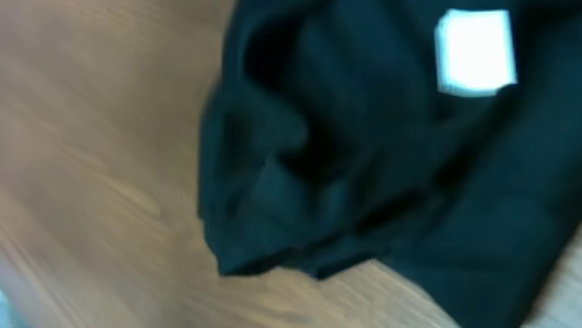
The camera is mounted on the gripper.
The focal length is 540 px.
What is the distance between the camera and the point at (511, 12)? Answer in a sentence.
Along the camera's viewing axis, the point at (511, 12) is 18.9 centimetres out.

Estimate the camera's range to the point at (147, 160). Answer in a sentence.
Measured from the camera, the point at (147, 160) is 50.8 centimetres away.

I'm wondering how far the point at (426, 106) is from the point at (488, 267). Answer in a sentence.
A string stretched from the point at (488, 267) to the point at (426, 106) would measure 8.3 centimetres.

